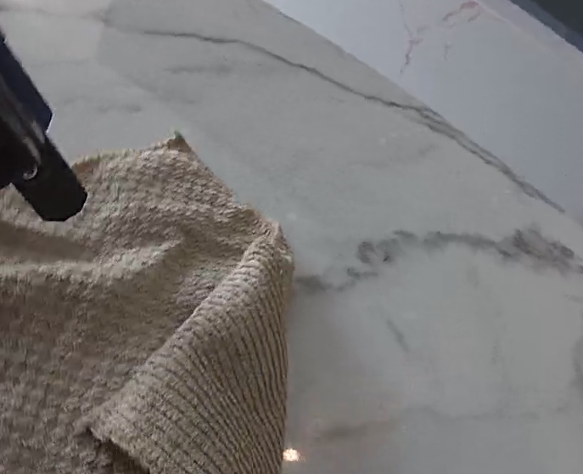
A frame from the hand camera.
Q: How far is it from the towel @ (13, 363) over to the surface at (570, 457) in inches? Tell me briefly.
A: approx 10.5 in
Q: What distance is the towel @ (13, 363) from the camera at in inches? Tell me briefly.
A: 8.3 in, roughly.
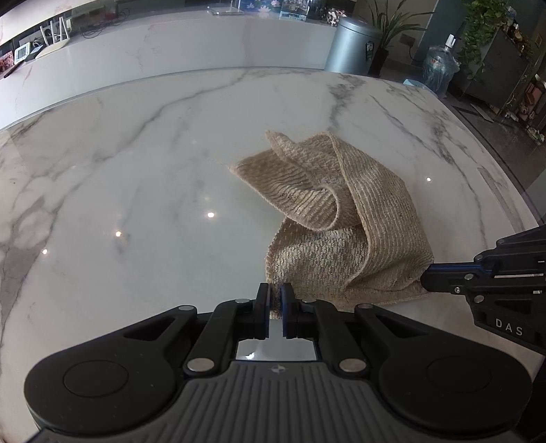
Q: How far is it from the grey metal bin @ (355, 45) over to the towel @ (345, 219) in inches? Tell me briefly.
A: approx 52.7 in
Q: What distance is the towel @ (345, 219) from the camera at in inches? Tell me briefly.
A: 6.6 in, roughly.
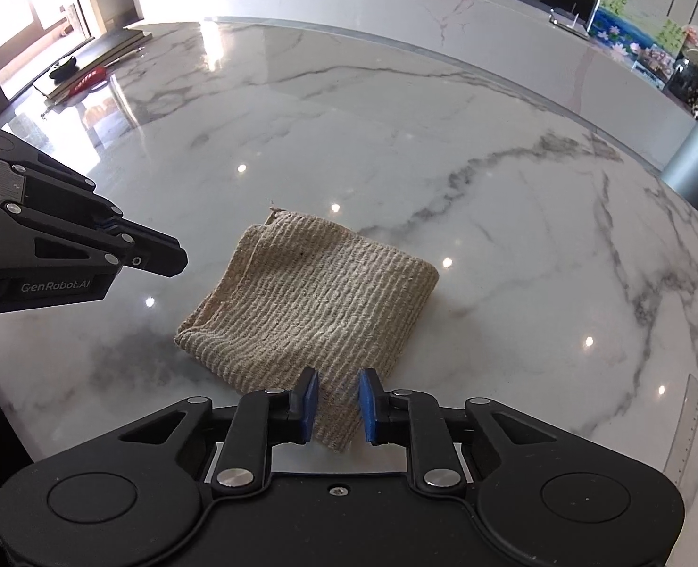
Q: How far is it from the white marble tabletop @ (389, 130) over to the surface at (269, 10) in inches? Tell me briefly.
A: approx 64.4 in
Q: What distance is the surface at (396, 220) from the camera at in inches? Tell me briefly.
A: 9.9 in, roughly.
